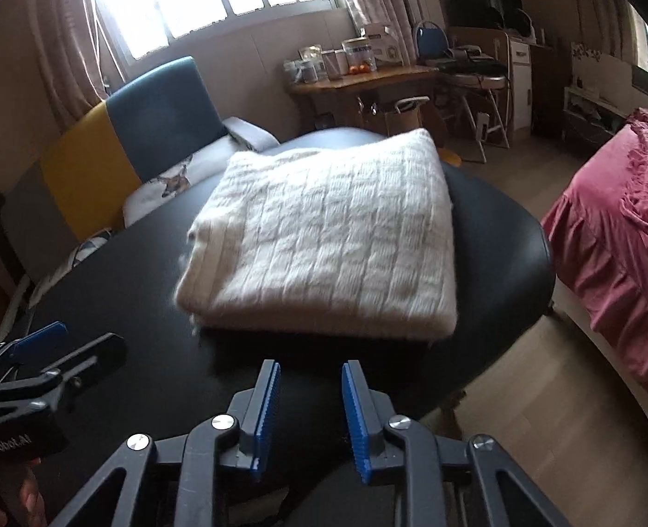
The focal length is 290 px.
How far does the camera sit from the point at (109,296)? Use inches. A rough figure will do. Approximately 13 in.
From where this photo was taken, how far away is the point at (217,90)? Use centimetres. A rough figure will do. Approximately 111 cm.
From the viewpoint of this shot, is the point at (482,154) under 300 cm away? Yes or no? Yes.
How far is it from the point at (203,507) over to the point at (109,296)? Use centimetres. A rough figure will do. Approximately 42 cm.
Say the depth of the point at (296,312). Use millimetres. Approximately 195 mm.
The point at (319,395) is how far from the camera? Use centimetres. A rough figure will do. Approximately 18 cm.
